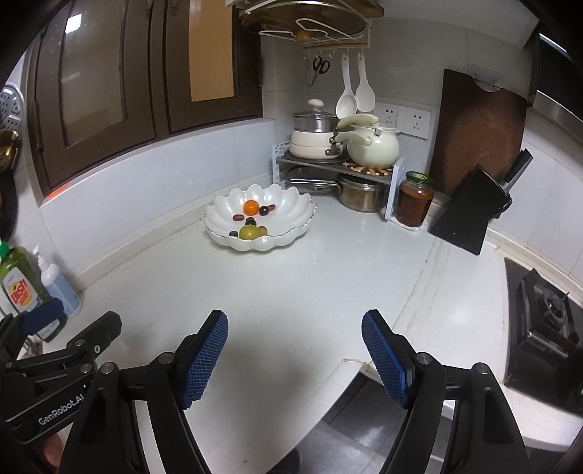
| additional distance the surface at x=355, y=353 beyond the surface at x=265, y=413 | 6.9 cm |
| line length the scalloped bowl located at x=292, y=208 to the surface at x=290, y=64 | 53.8 cm |
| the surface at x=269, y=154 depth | 74.2 cm |
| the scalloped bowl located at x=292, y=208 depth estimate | 61.1 cm |
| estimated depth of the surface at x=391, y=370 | 7.0 cm |
